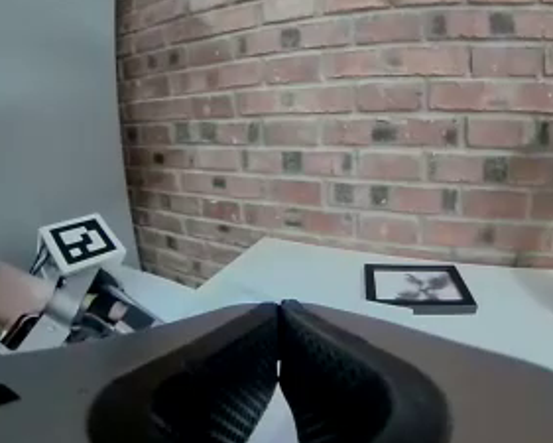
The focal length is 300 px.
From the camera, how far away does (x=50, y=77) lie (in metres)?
0.480

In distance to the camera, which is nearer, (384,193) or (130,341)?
(130,341)

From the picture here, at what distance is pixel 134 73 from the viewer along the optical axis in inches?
26.82

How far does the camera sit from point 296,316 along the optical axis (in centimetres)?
10.5

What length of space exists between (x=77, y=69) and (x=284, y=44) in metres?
0.466

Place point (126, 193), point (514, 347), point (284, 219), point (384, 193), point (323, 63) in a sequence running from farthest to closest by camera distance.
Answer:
point (126, 193)
point (284, 219)
point (384, 193)
point (323, 63)
point (514, 347)

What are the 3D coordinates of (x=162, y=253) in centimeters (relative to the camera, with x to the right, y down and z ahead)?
(-33.6, 10.0, 86.5)

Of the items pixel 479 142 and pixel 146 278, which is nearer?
pixel 479 142

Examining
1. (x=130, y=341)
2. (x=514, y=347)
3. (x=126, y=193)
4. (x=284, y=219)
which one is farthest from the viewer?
(x=126, y=193)

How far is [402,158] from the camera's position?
493 millimetres

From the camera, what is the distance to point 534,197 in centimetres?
42.4

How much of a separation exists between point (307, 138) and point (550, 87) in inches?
17.40

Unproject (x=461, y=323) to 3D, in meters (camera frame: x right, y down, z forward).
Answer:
(0.247, 0.148, 0.372)

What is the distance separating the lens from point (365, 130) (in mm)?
502

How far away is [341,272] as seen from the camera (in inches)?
20.85

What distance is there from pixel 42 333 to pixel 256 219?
491 millimetres

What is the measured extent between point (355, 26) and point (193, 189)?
1.710ft

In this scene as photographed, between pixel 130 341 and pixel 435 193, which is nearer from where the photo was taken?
pixel 130 341

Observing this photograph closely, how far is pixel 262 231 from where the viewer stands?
676 millimetres

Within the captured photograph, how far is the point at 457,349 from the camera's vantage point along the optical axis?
0.256 ft

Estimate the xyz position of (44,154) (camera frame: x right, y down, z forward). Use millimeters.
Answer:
(-485, -117, 517)

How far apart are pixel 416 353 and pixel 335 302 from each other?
38.3 centimetres

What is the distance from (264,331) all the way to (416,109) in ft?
1.578
